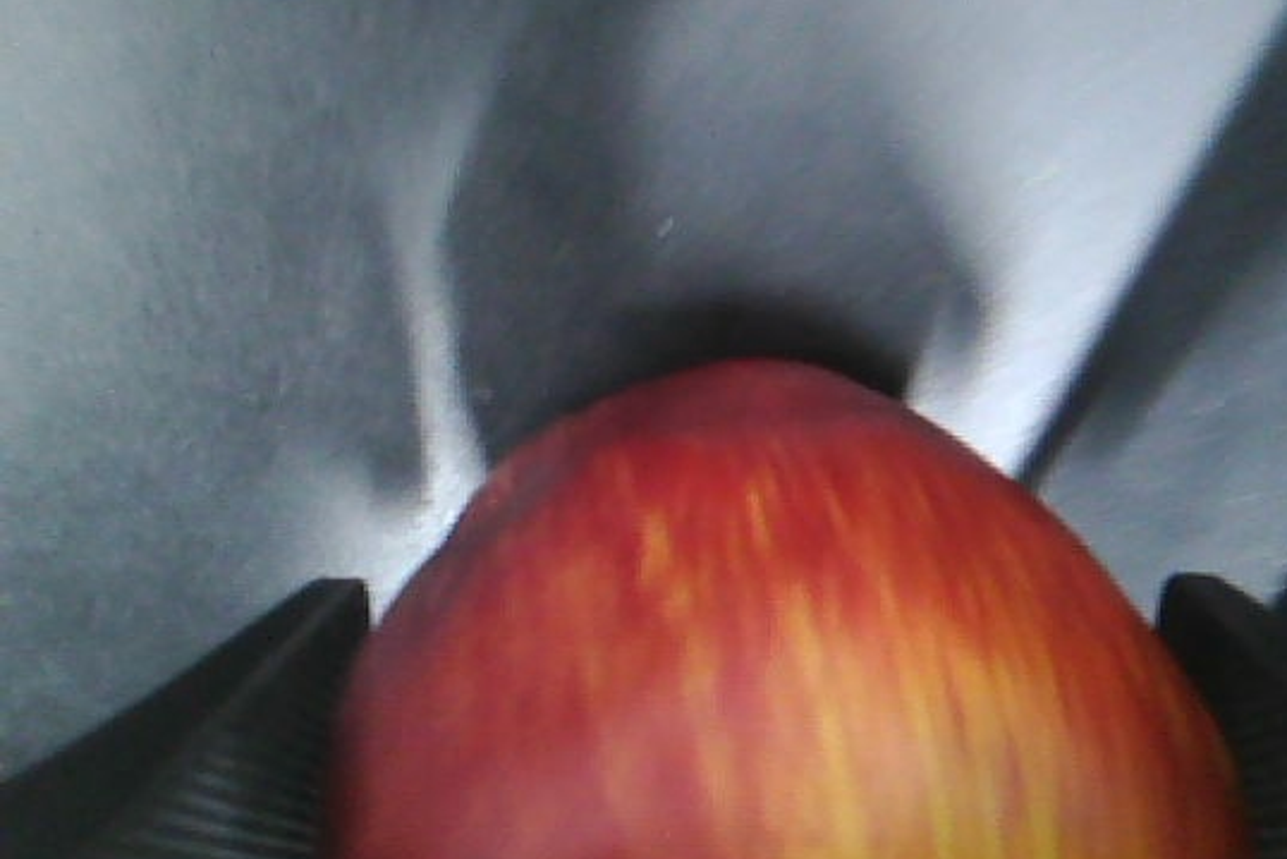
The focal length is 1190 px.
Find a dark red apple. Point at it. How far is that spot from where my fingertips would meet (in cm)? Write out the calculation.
Where the fingertips would meet: pixel (766, 662), depth ≈ 12.0 cm
Dark red apple: pixel (752, 692), depth ≈ 7.9 cm
Forward = object depth - fingertip depth = 7.9 - 12.0 = -4.1 cm
Right of the fingertips ≈ -0.1 cm
Down from the fingertips ≈ -0.8 cm
Distance = √(forward² + right² + down²) = √((-4.1)² + (-0.1)² + (-0.8)²) = 4.2 cm
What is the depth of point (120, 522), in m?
0.141
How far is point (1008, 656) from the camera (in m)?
0.083
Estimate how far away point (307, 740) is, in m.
0.100
